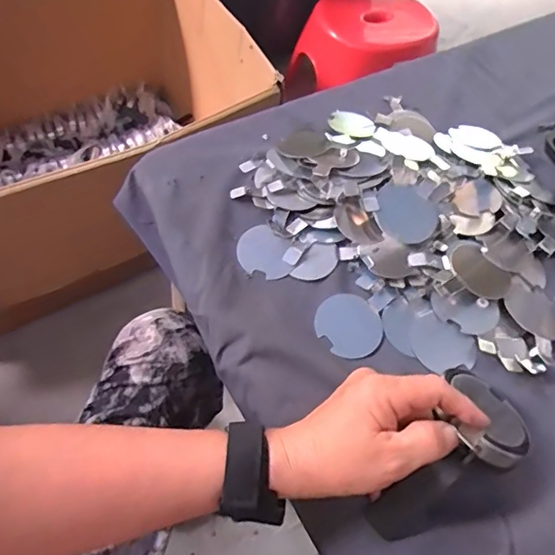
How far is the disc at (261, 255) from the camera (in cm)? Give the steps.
Opposite edges: (236, 245), (290, 245)
Real size ≈ 5.0 cm
Apparent size = 290 - 236 = 54 px
Focal length ≈ 500 px
Depth = focal length * real size / apparent size = 500 * 5.0 / 54 = 46.3 cm
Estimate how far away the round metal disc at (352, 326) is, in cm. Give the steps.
Opposite edges: (313, 326), (383, 326)
Real size ≈ 5.9 cm
Apparent size = 383 - 313 = 70 px
Depth = focal length * real size / apparent size = 500 * 5.9 / 70 = 42.1 cm
